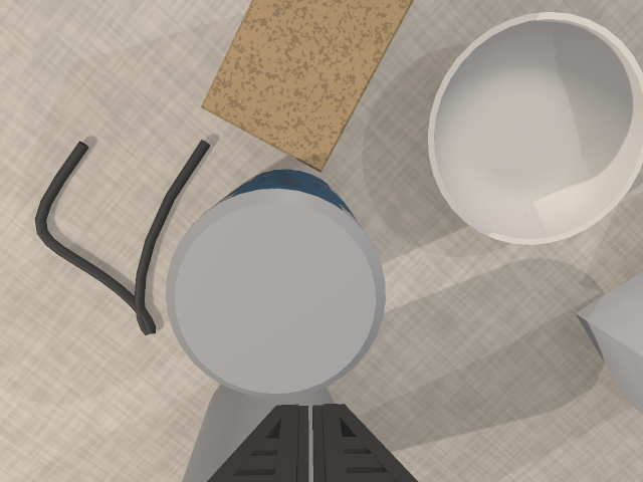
From the camera's viewpoint, the closer of the box at 302,70 and the bowl at 538,129 is the box.
Depth comparison of the spot at pixel 17,17 and the can at 276,287: the farther is the spot at pixel 17,17.
The distance between the lens and the spot at pixel 478,475 is 30 centimeters.
